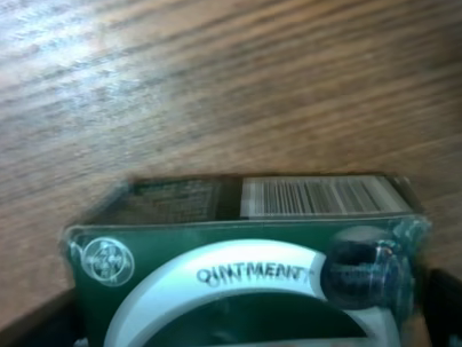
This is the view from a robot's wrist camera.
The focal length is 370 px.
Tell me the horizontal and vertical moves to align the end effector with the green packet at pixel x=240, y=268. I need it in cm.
0.5 cm left and 2.5 cm up.
